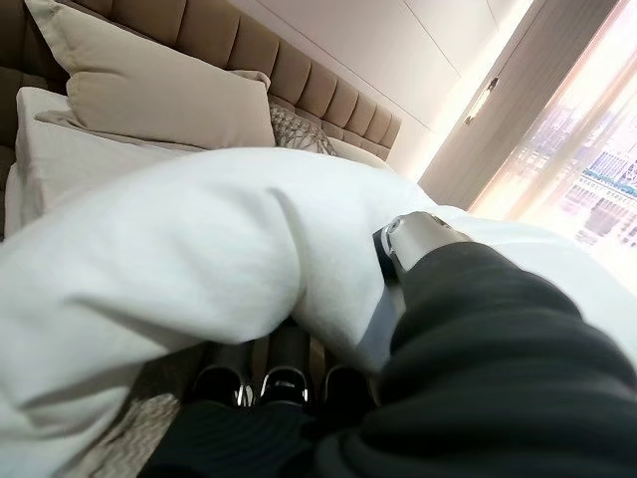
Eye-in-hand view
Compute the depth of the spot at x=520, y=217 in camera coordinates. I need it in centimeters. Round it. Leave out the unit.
246
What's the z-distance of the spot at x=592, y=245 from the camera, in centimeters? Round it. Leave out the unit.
224
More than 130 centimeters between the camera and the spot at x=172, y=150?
No
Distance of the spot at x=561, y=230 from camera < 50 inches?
No
